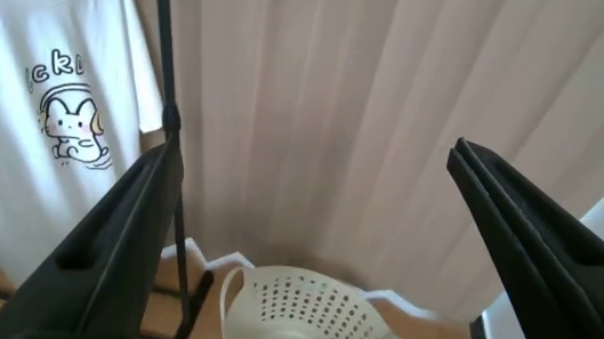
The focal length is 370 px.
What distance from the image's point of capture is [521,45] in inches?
27.71

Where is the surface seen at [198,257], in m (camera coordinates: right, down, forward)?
(-0.375, 0.317, 1.305)

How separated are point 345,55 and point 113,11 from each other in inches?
18.60

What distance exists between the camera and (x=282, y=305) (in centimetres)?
112.3

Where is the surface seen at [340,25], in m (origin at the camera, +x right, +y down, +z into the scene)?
(0.077, -0.287, 0.733)

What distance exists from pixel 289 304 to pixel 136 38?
2.778 feet

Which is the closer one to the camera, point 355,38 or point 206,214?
point 355,38

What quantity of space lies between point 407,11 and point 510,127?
36.0cm

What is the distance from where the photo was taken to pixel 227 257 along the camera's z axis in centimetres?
132.4

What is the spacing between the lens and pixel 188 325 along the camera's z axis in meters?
1.108

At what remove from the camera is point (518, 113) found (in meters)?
0.799

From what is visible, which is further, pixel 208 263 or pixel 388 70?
pixel 208 263

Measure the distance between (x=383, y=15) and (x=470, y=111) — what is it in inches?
11.71

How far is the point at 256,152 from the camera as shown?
98.8 cm

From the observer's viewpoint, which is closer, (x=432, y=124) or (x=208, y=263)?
(x=432, y=124)

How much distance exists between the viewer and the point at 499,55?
72.6 centimetres

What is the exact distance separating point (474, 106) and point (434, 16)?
0.757ft

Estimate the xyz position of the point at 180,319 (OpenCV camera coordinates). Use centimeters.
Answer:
(-37.7, 46.5, 112.0)

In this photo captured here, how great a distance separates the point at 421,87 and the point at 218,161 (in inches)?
22.08

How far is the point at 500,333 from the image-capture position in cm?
108.6

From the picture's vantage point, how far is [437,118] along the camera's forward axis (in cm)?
84.6
